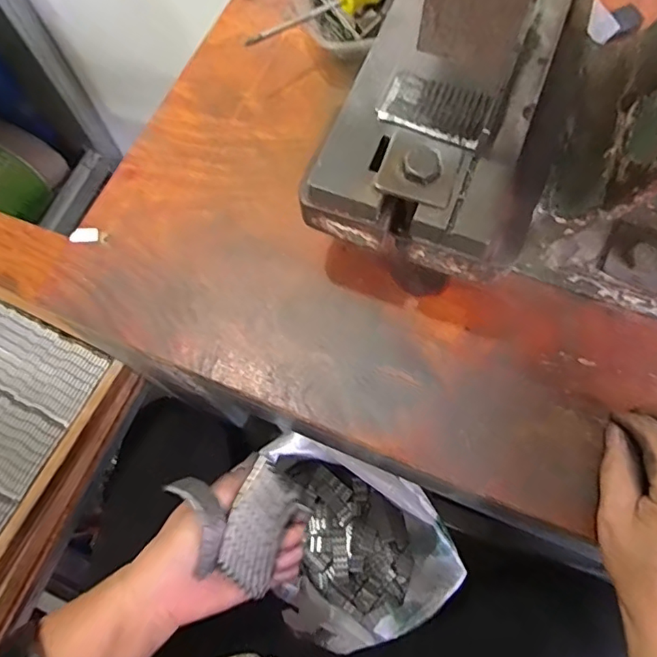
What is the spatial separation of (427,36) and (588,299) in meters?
0.216

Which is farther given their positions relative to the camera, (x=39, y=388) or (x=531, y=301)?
(x=39, y=388)

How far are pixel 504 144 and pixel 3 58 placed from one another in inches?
39.18

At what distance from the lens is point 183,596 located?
339mm

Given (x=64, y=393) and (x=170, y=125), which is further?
(x=64, y=393)

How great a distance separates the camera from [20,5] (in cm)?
81.0

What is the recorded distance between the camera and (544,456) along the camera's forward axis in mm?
317

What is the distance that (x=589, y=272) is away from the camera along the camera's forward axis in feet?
1.095

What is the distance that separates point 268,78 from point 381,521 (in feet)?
2.224

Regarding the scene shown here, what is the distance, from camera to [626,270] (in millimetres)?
327

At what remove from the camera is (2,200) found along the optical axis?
103.6 cm

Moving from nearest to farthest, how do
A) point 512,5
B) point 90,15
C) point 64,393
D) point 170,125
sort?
point 512,5, point 170,125, point 64,393, point 90,15

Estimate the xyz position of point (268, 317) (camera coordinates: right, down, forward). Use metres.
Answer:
(-0.042, -0.008, 0.355)

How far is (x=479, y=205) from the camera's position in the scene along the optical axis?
0.880 ft

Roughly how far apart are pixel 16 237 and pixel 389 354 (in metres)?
0.549

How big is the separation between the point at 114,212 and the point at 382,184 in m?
0.224

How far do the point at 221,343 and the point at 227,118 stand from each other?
19.3 cm

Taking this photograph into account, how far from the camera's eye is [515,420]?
1.061ft

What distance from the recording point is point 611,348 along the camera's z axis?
0.343 metres

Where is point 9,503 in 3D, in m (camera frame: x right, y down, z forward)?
(-0.302, 0.167, 0.482)

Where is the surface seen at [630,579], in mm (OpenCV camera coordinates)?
(161, 134, 271)

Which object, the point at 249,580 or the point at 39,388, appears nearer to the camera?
the point at 249,580

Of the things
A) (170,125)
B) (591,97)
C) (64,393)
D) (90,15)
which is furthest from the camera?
(90,15)
